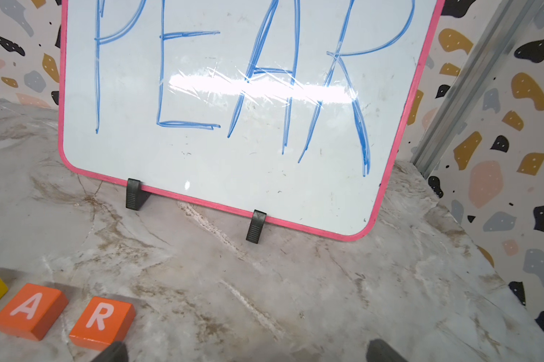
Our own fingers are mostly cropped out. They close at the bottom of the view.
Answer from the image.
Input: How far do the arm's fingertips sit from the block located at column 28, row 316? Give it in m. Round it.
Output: Approximately 0.17 m.
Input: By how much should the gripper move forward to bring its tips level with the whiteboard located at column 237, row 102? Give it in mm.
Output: 198 mm from the fingertips.
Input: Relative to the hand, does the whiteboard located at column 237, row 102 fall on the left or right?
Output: Pretty sure it's left.
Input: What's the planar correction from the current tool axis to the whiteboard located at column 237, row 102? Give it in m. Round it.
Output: Move 0.01 m left and 0.07 m up.
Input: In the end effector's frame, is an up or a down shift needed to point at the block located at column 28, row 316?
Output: It's down in the gripper's frame.
